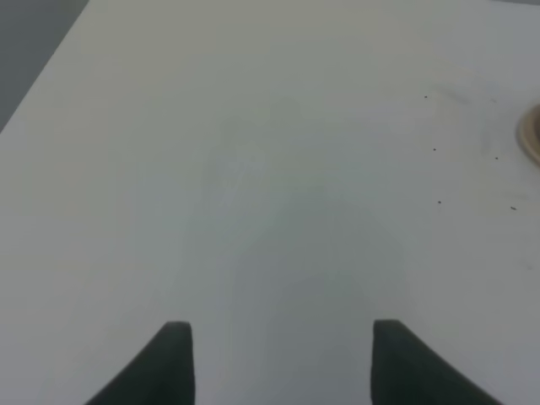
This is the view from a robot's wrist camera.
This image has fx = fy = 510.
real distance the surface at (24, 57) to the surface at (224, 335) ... 14.9 inches
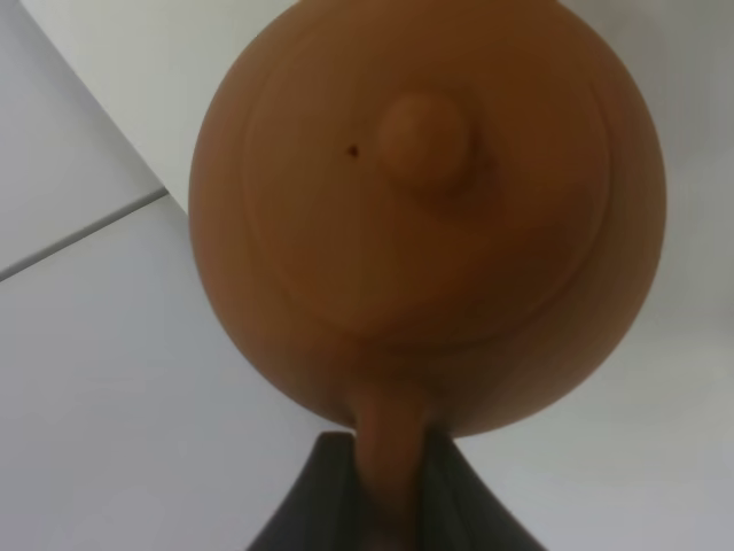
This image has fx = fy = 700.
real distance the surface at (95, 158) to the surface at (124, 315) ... 2.8 inches
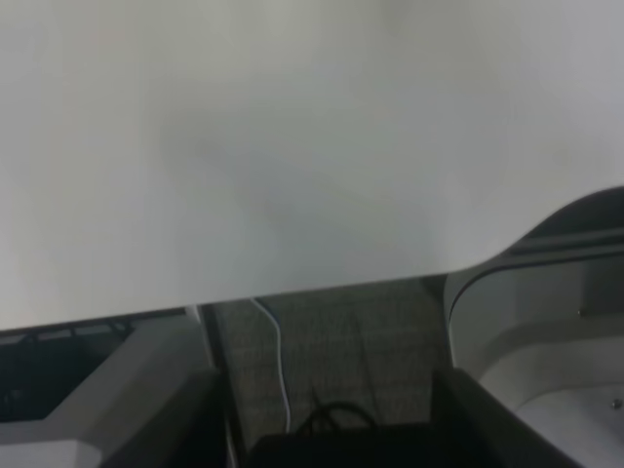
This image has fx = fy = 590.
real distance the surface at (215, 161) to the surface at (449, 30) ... 3.8 inches
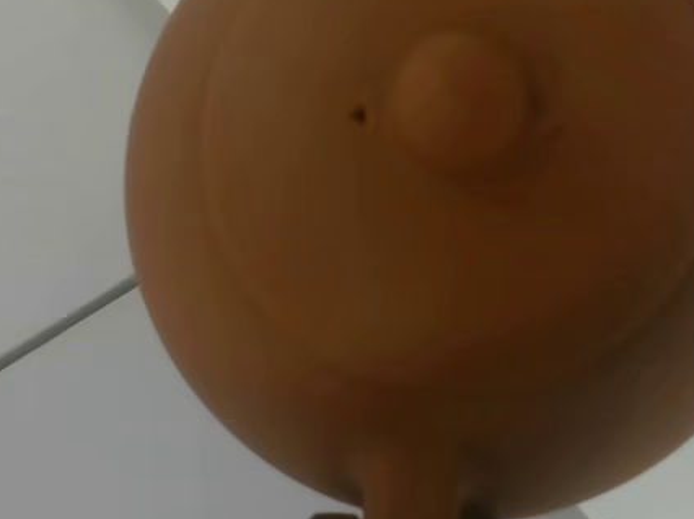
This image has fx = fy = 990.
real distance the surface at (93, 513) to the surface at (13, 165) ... 5.3 inches
